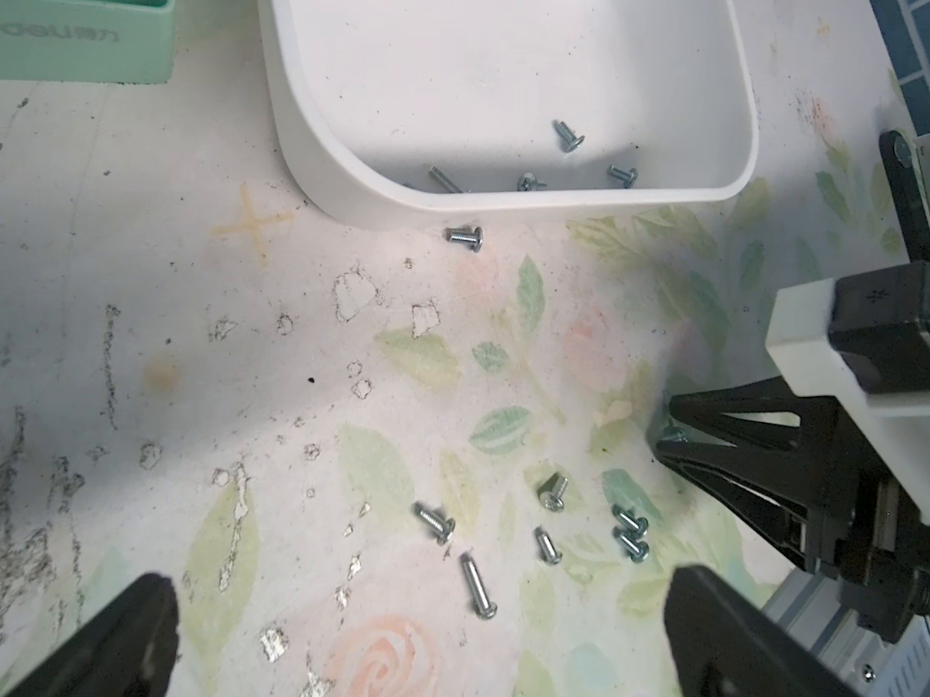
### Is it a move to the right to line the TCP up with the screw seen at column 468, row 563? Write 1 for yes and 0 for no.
1

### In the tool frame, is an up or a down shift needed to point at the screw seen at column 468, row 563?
down

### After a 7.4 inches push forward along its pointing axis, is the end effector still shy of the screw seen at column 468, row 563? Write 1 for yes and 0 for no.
0

